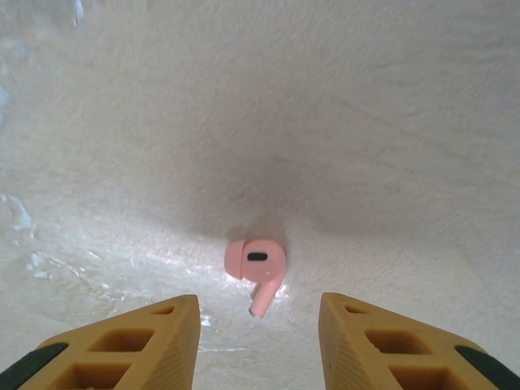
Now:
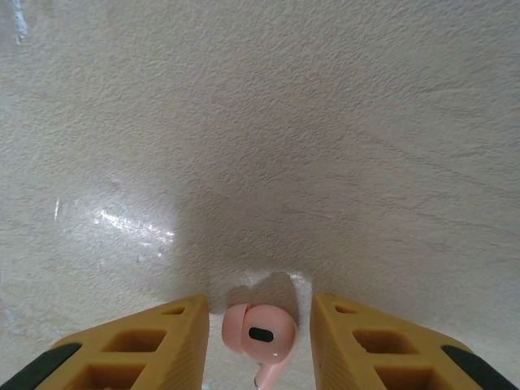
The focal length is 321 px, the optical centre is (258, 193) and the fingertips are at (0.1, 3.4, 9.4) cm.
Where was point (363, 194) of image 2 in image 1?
[336, 146]
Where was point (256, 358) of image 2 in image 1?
[252, 280]
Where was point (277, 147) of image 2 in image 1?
[271, 108]
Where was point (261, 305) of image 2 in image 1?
[257, 240]
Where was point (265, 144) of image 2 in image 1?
[262, 105]
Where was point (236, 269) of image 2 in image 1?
[237, 210]
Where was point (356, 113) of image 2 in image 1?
[329, 82]
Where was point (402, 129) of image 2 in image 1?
[363, 95]
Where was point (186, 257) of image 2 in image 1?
[195, 200]
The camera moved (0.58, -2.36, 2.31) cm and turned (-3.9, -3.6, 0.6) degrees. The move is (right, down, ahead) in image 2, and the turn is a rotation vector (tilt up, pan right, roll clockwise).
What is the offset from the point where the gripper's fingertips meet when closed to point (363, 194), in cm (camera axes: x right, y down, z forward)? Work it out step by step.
Same point in image 1: (336, 146)
Lens distortion: small
With the camera's turn undone = (336, 146) rotated by (3.9, 3.6, -0.6) degrees = (358, 121)
Parallax in y = 121 - 194 = -73 px
Pixels from centre = 121 - 193 = -72 px
Depth = (focal length * move down - pixels from centre * move ahead) / parallax = (321 * (-2.36) - (-72) * 2.31) / (-73) = (-757.56 - (-166.32)) / (-73) = -591.24 / (-73) = 8.1 cm
Right of the camera = (x - centre x) * depth / focal length = (363 - 258) * 8.1 / 321 = 2.6 cm
Down from the camera = (y - centre y) * depth / focal length = (194 - 193) * 8.1 / 321 = 0.0 cm
From the fingertips = (right, down, depth) - fingertips = (2.6, 0.0, 8.1) - (0.1, 3.4, 9.4) = (2.5, -3.4, -1.3) cm
Would closing now pinch that exact spot? no
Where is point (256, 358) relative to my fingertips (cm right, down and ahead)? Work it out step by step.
Same point in image 1: (252, 280)
Lens distortion: small
With the camera's turn undone = (252, 280) rotated by (3.9, 3.6, -0.6) degrees = (273, 257)
Parallax in y = 257 - 358 = -101 px
Pixels from centre = 257 - 193 = 64 px
Depth = (focal length * move down - pixels from centre * move ahead) / parallax = (321 * (-2.36) - 64 * 2.31) / (-101) = (-757.56 - 147.84) / (-101) = -905.4 / (-101) = 9.0 cm
Right of the camera = (x - centre x) * depth / focal length = (256 - 258) * 9.0 / 321 = -0.1 cm
Down from the camera = (y - centre y) * depth / focal length = (358 - 193) * 9.0 / 321 = 4.6 cm
From the fingertips = (right, down, depth) - fingertips = (-0.1, 4.6, 9.0) - (0.1, 3.4, 9.4) = (-0.2, 1.2, -0.4) cm
Would closing now pinch that exact spot? yes
